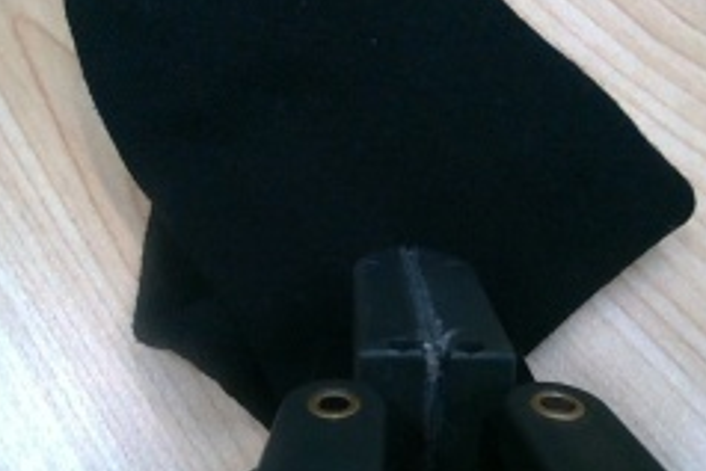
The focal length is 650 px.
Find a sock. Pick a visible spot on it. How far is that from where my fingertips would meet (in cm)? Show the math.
Where the fingertips would meet: at (394, 312), depth ≈ 11.2 cm
Sock: at (345, 114), depth ≈ 11.4 cm
Forward = object depth − fingertip depth = 11.4 − 11.2 = 0.2 cm
Right of the fingertips ≈ -0.8 cm
Down from the fingertips ≈ -3.5 cm
Distance = √(forward² + right² + down²) = √(0.2² + (-0.8)² + (-3.5)²) = 3.6 cm
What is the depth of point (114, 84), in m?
0.12
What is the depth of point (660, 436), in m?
0.11
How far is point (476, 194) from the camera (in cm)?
10.6
